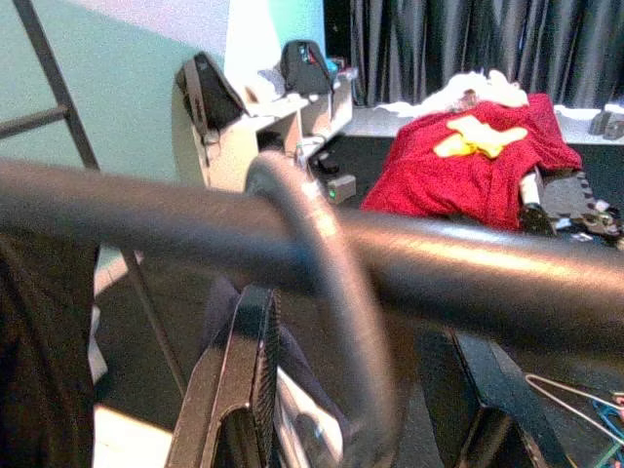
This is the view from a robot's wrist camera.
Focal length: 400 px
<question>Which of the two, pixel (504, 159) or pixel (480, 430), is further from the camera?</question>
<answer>Pixel (504, 159)</answer>
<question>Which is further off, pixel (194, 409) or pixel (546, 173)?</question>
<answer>Pixel (546, 173)</answer>
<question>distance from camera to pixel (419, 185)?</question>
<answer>About 46.4 inches</answer>
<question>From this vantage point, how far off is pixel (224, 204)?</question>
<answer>About 2.7 inches</answer>
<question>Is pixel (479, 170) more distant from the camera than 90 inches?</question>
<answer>Nope</answer>
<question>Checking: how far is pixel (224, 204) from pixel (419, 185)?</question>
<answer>About 45.9 inches</answer>
